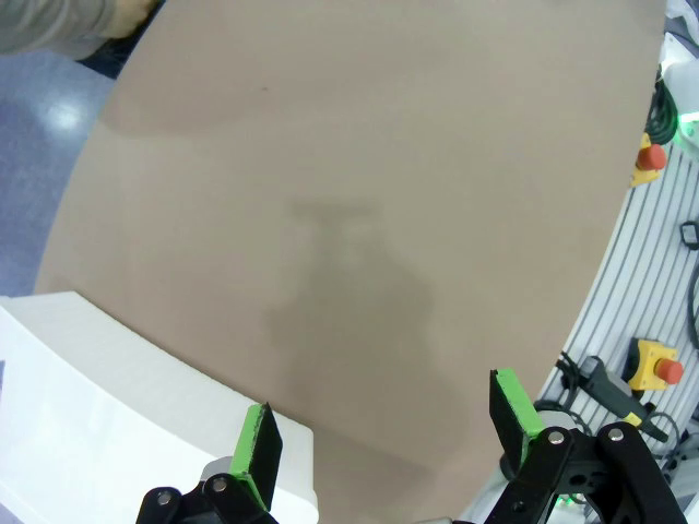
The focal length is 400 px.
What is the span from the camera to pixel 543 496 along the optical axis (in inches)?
2.48

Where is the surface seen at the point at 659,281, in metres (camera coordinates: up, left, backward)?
(-0.022, -0.539, -0.543)

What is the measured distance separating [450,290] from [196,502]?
1.122 ft

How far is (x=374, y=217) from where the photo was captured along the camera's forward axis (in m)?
0.387

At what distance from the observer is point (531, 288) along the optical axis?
0.397 metres

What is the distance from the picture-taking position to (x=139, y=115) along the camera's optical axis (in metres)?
0.373

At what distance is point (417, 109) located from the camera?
37.9cm

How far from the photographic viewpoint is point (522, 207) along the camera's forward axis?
389 mm

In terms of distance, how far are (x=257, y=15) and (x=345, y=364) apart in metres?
0.390

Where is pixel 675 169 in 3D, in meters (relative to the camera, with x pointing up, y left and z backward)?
(0.178, -0.588, -0.527)

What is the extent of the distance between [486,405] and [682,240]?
512 mm

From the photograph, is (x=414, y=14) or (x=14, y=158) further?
(x=14, y=158)

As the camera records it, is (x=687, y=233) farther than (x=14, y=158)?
No

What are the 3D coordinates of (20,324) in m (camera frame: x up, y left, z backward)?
(-0.047, 0.275, -0.247)

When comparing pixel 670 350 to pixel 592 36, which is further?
pixel 670 350

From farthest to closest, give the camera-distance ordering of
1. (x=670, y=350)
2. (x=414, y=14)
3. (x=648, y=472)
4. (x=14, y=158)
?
(x=14, y=158), (x=670, y=350), (x=414, y=14), (x=648, y=472)

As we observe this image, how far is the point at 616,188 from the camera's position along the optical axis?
392 millimetres

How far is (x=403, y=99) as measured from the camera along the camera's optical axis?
37.8 cm

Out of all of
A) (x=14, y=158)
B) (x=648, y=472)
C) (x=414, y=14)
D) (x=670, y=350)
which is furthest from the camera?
(x=14, y=158)

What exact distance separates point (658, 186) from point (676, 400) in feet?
1.386

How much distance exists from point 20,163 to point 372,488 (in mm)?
1931

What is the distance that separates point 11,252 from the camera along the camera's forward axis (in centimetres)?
135.7

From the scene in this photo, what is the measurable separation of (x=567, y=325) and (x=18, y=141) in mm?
2110
